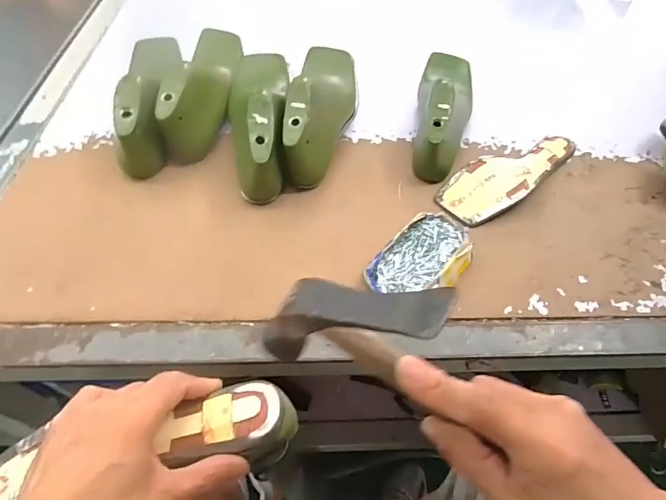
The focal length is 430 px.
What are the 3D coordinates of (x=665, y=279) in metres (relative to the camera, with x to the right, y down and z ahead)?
(0.382, 0.034, 0.459)

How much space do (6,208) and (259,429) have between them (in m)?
0.432

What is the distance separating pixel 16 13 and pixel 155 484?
131.4 centimetres

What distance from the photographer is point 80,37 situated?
75.4 centimetres

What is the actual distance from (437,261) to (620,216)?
254 millimetres

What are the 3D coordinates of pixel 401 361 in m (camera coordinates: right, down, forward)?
(0.035, 0.055, 0.209)

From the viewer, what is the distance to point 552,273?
46.0 cm

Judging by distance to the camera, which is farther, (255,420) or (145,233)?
(145,233)

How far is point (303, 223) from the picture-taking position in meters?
0.536

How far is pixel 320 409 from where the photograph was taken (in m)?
0.759

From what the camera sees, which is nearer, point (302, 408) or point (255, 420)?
point (255, 420)

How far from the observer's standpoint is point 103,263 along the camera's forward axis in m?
0.485

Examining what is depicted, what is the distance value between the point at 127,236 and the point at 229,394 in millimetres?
261

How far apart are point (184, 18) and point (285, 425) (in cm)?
79.1

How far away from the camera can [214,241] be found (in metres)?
0.519

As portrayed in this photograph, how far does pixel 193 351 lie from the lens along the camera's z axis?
0.424 m

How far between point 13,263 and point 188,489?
0.343 meters

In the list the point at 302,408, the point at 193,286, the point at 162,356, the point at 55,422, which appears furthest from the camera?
the point at 302,408

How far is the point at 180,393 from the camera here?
0.323 metres

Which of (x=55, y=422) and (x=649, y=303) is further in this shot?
(x=649, y=303)

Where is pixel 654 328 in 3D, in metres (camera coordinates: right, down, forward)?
(0.341, 0.084, 0.424)

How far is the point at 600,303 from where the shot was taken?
44.2cm

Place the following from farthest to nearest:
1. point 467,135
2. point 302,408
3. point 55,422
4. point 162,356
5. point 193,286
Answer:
point 302,408
point 467,135
point 193,286
point 162,356
point 55,422
